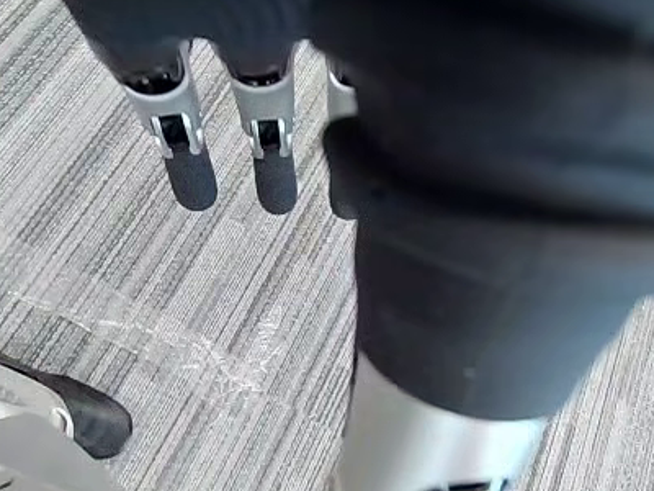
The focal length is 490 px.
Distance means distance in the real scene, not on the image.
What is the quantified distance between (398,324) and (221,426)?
0.547m

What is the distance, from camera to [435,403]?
0.074 metres

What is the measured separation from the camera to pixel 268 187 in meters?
0.179

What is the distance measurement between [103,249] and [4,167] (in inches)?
5.37

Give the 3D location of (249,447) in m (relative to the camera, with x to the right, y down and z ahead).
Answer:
(-0.091, 0.239, 0.565)

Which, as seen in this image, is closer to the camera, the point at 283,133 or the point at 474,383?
the point at 474,383

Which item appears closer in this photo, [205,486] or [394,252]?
[394,252]

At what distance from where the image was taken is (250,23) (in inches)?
2.67

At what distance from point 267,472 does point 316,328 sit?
0.184 m

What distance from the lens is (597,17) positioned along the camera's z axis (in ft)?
0.155

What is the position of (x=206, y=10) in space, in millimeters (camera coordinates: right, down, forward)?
(-15, -30, 67)

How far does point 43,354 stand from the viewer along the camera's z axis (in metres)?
0.525

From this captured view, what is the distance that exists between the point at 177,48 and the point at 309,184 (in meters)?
0.586

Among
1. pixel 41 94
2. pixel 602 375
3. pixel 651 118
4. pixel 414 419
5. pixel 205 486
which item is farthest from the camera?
pixel 602 375

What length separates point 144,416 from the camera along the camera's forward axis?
0.538m

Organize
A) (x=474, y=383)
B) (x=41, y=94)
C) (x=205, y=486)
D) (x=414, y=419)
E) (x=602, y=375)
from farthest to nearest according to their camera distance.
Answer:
(x=602, y=375) → (x=41, y=94) → (x=205, y=486) → (x=414, y=419) → (x=474, y=383)

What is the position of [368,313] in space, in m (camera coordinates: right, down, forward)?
(0.007, 0.010, 0.075)

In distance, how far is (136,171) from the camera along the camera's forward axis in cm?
61.1

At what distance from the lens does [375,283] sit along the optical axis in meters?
0.070

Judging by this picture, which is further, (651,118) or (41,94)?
(41,94)

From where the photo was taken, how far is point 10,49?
1.983 ft

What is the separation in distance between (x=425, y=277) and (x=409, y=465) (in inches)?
3.06
